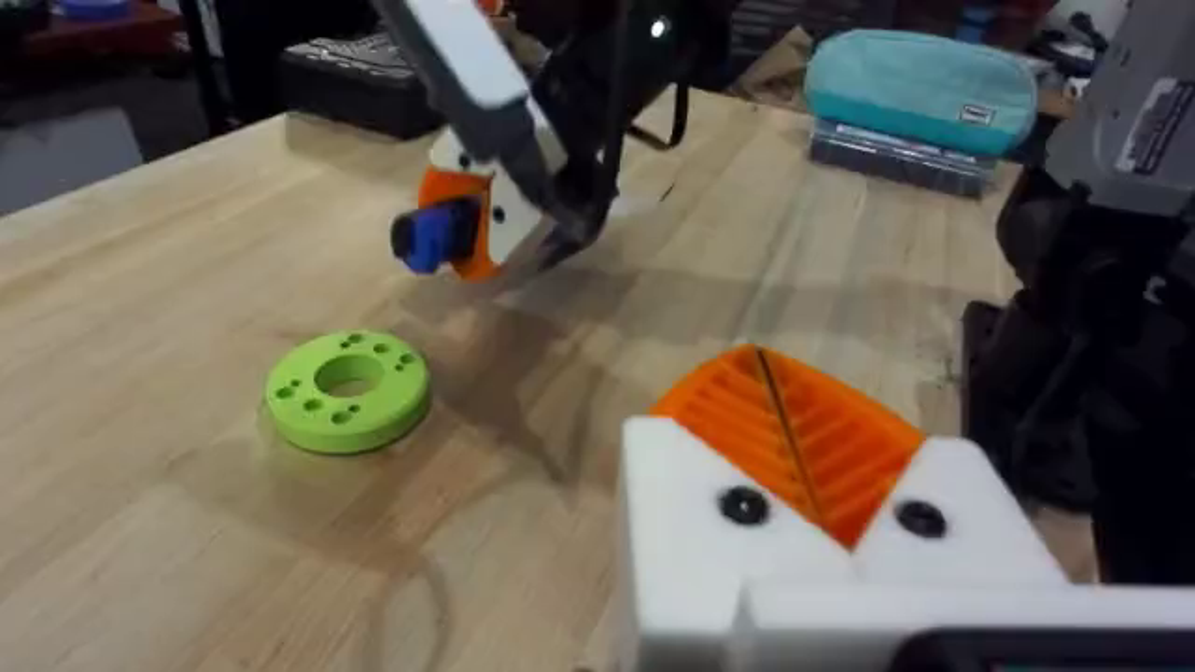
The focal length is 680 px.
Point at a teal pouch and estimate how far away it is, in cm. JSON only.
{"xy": [930, 90], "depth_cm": 74.5}
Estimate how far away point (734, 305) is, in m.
0.523
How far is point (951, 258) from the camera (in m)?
0.619
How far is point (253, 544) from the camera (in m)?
0.320
